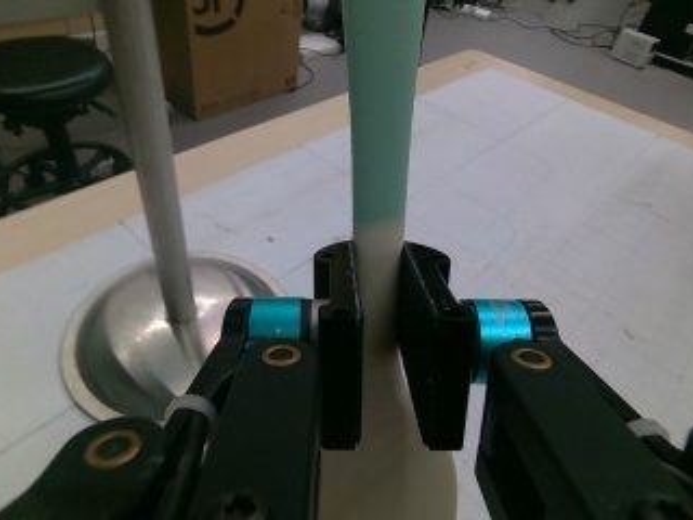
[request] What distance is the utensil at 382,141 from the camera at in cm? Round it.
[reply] About 9 cm
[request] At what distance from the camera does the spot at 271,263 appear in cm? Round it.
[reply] About 37 cm
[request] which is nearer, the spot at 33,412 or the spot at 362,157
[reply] The spot at 362,157
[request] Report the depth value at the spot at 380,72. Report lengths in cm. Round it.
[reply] About 8 cm
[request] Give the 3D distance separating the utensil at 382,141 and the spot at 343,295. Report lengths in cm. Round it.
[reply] About 3 cm
